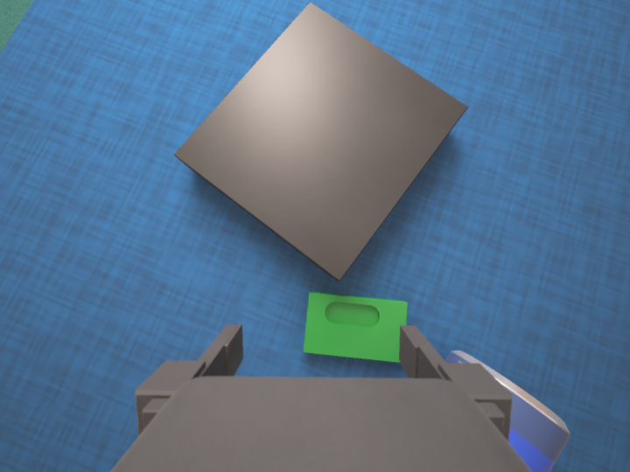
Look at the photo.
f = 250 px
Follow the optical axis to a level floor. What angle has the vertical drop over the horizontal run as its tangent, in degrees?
82
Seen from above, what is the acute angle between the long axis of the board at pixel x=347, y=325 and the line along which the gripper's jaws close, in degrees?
6
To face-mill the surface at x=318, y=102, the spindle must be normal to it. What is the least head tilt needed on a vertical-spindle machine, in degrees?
0
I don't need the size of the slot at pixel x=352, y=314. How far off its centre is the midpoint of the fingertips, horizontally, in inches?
1.1
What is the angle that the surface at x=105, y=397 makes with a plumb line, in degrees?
90
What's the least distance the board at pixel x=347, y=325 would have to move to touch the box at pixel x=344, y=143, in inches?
0.5
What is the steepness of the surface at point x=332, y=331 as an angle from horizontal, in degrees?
0
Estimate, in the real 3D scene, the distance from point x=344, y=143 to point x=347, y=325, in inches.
6.0
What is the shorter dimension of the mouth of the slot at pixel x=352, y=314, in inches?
0.7
